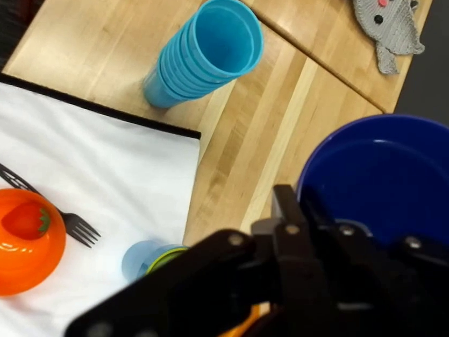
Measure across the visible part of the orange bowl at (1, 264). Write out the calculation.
Physical size ≈ 12.1 cm
Edge pixels: (5, 189), (5, 295)
Size in pixels = 295 − 189 = 106 px
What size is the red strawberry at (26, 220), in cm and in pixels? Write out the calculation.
Physical size ≈ 4.5 cm
Edge pixels: (14, 208), (42, 235)
Size in pixels = √((42 − 14)² + (235 − 208)²) = 39 px
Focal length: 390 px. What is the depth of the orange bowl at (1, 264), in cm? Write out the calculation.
Depth = focal length × physical size ÷ size in pixels = 390 × 12.1 ÷ 106 = 44.5 cm
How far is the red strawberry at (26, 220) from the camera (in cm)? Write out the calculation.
Depth = focal length × physical size ÷ size in pixels = 390 × 4.5 ÷ 39 = 45.0 cm
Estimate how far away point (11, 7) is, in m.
1.34
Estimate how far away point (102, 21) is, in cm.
54.4
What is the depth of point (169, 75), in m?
0.44
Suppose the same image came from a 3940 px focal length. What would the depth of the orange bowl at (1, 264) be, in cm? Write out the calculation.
Depth = focal length × physical size ÷ size in pixels = 3940 × 12.1 ÷ 106 = 449.8 cm
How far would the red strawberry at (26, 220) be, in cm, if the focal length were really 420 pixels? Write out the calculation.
Depth = focal length × physical size ÷ size in pixels = 420 × 4.5 ÷ 39 = 48.5 cm
